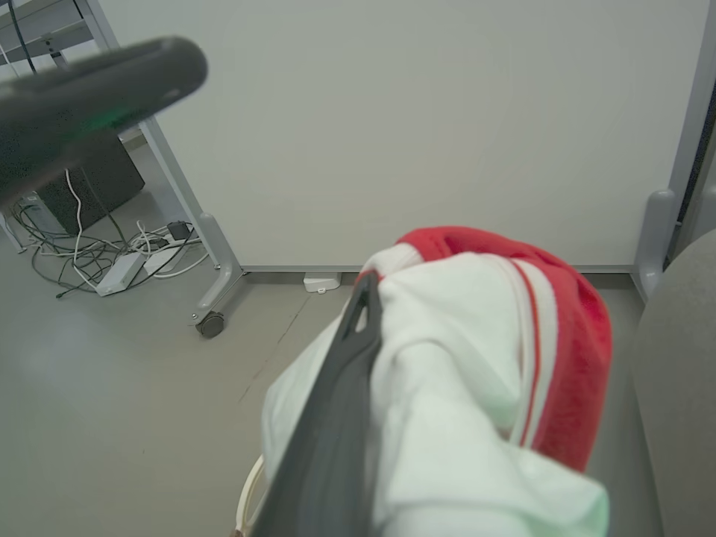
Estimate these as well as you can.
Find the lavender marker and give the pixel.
lavender marker not visible
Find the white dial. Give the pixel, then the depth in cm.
no white dial visible
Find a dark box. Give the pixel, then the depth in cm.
104,174, 191.1 cm
